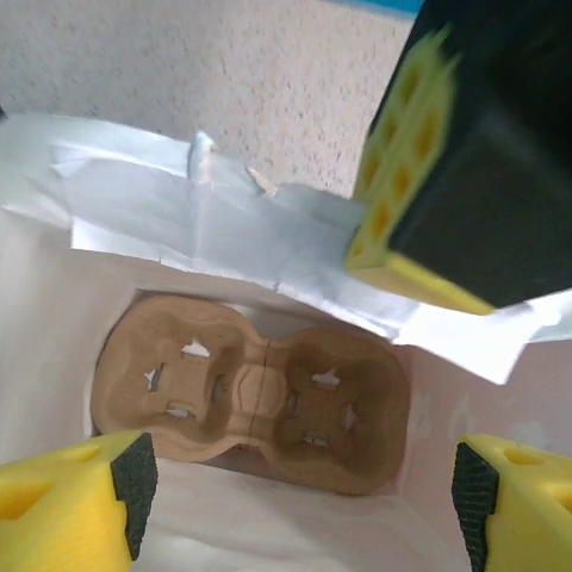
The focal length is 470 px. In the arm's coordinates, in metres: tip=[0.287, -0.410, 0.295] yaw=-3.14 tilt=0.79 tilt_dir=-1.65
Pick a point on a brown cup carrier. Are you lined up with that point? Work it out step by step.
Brown cup carrier: at (187, 372)
Spot straight below the gripper: (272, 439)
Error right in the image ≈ -0.061 m
Error up in the image ≈ 0.045 m
Image right, in the arm's axes = (cos(yaw), sin(yaw)) = (cos(-3.14), sin(-3.14)) = (-1.000, -0.002)
Image up, in the arm's axes = (-sin(yaw), cos(yaw)) = (0.002, -1.000)
Move = error right × image right + error up × image up = -0.061 × (-1.000, -0.002) + 0.045 × (0.002, -1.000) = (0.061, -0.045) m
New position = tip + move = (0.287, -0.410) + (0.061, -0.045) = (0.348, -0.455) m
Length of the move = √(0.061² + (-0.045)²) = 0.076 m
Lined up (within 0.02 m)? 0.076 ≥ 0.02, so no
